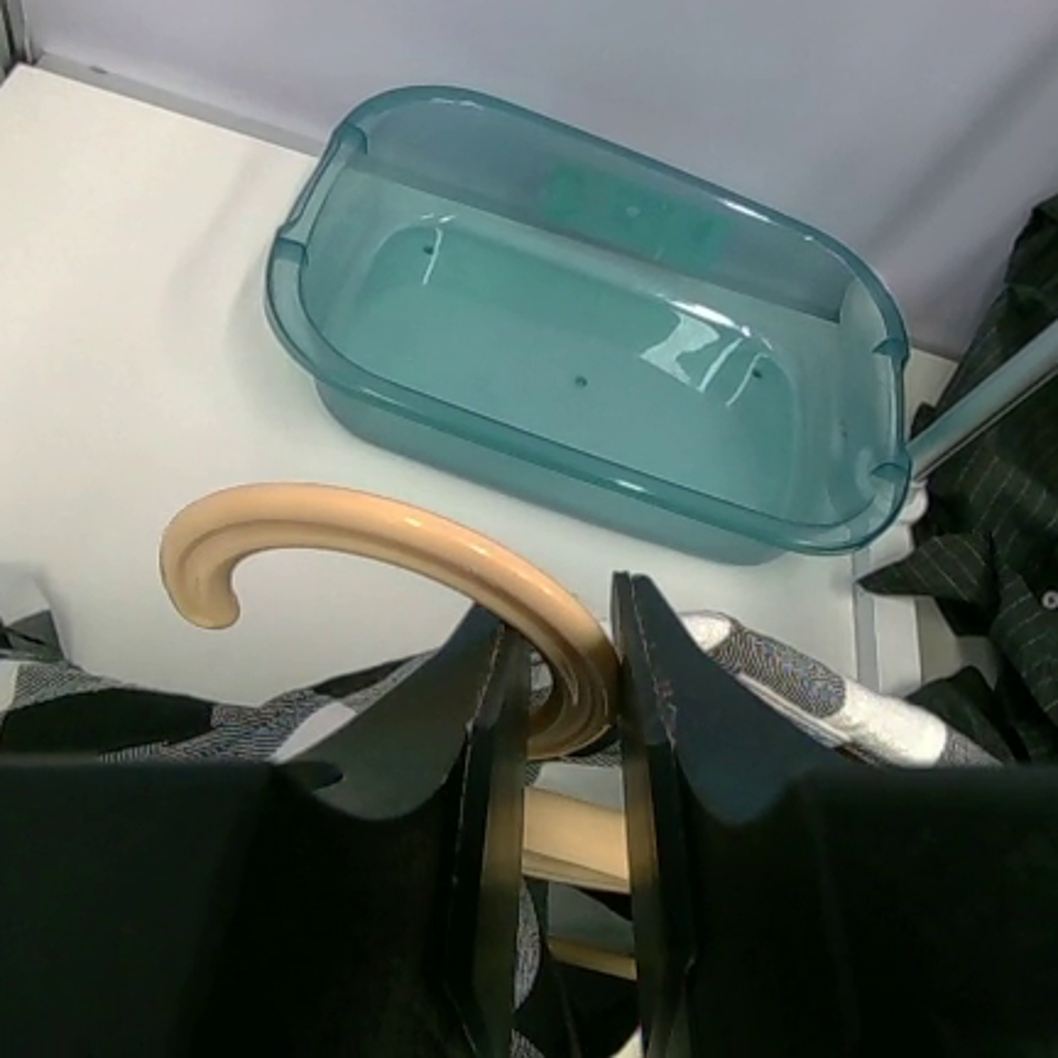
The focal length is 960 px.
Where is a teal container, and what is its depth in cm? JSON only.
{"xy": [542, 312], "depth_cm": 62.7}
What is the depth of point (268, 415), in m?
0.523
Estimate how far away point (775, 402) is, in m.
0.652
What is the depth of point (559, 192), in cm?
62.8
